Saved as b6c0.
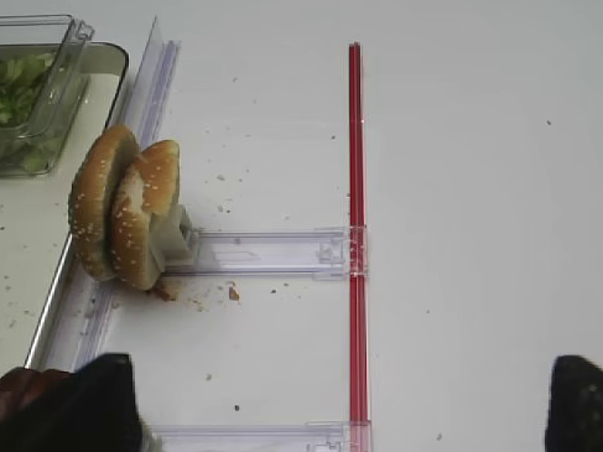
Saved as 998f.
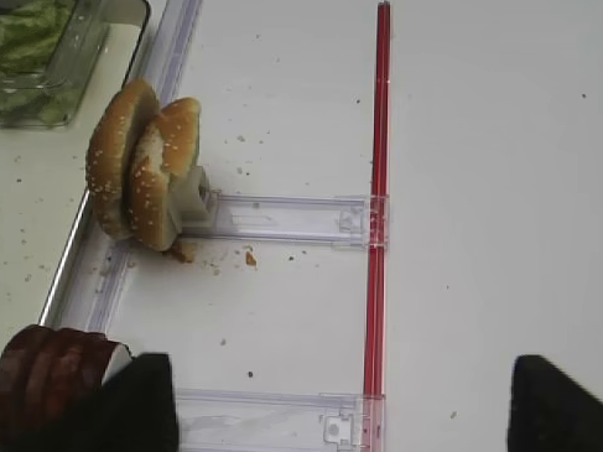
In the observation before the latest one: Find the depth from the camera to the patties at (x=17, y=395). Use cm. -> 27.9
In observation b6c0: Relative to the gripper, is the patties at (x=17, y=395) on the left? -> Yep.
